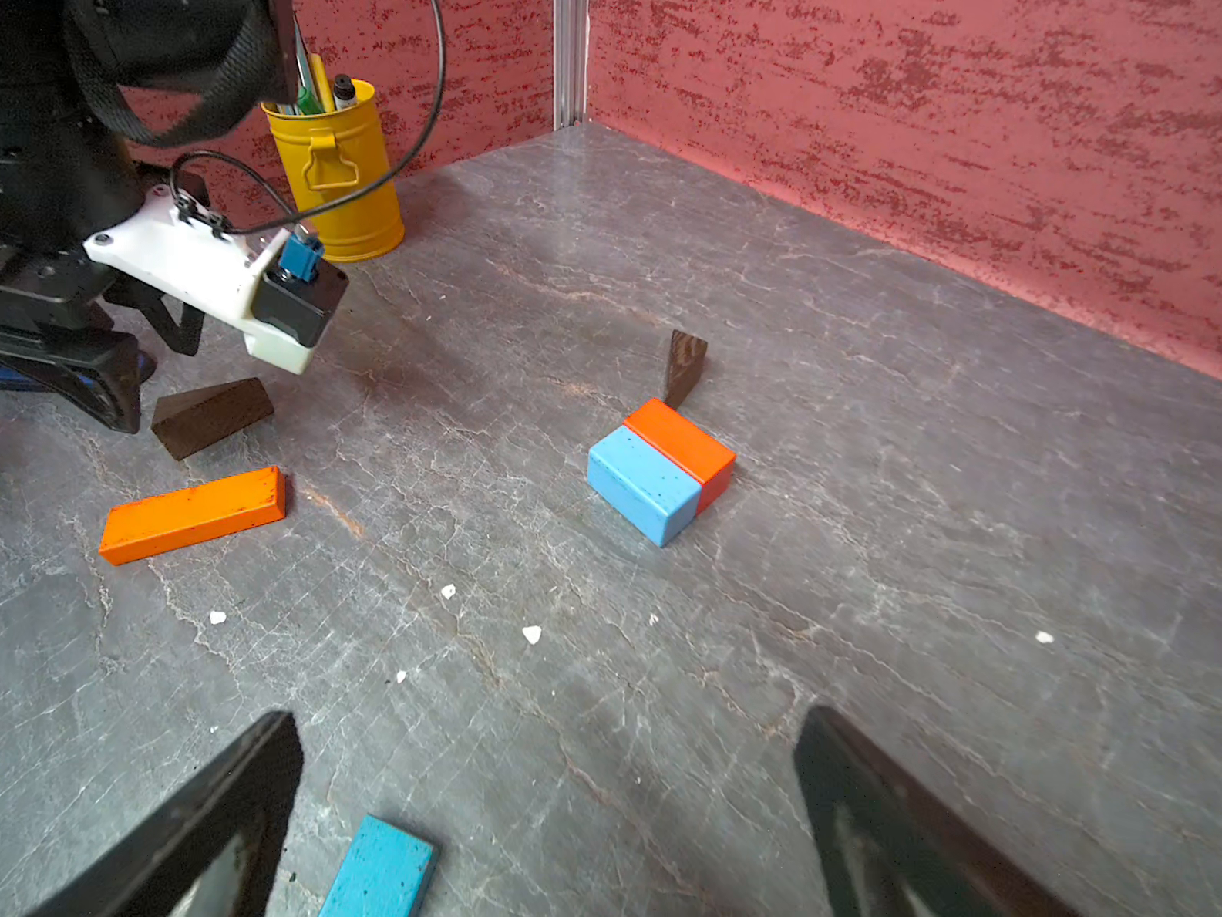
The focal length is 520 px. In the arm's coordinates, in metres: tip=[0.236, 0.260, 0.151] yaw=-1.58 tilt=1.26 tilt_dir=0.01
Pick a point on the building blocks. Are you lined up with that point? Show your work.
Building blocks: at (661, 470)
Spot straight below the gripper: (554, 885)
Offset right in the image: about 0.060 m
Offset up in the image: about 0.161 m
Image right, in the arm's axes = (cos(yaw), sin(yaw)) = (cos(-1.58), sin(-1.58)) = (-0.009, -1.000)
Image up, in the arm's axes = (-sin(yaw), cos(yaw)) = (1.000, -0.009)
Move = offset right * image right + offset up * image up = 0.060 * (-0.009, -1.000) + 0.161 * (1.000, -0.009) = (0.160, -0.061) m
Goal = tip + move = (0.236, 0.260) + (0.160, -0.061) = (0.396, 0.199) m
Length of the move = sqrt(0.160^2 + (-0.061)^2) = 0.171 m
Lined up (within 0.02 m)? 0.171 >= 0.02, so no
